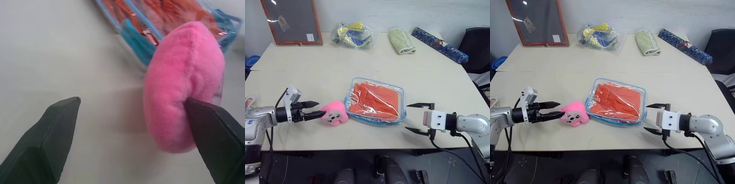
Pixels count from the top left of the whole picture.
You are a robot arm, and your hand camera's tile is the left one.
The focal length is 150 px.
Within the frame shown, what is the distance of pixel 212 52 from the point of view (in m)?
0.091

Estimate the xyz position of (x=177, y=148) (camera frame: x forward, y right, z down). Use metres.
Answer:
(0.087, 0.032, 0.032)

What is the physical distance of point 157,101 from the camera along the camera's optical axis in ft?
0.283

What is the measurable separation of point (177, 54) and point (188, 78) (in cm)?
1.7

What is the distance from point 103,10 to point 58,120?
141mm

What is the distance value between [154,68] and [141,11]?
102mm

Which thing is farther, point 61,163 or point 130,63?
point 130,63

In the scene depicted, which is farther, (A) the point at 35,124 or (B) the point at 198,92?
(B) the point at 198,92

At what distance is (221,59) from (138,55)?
0.249 ft

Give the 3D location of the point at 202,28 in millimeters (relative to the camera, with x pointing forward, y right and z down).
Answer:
(95, 51, -41)

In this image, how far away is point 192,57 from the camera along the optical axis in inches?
3.40

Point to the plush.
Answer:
(183,84)

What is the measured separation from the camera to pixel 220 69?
92 mm

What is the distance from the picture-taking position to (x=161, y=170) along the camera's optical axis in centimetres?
9.7

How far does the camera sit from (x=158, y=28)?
0.158 m

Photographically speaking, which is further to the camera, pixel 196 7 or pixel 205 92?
pixel 196 7

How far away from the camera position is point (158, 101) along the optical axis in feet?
0.282

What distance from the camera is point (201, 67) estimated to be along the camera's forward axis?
8.7cm
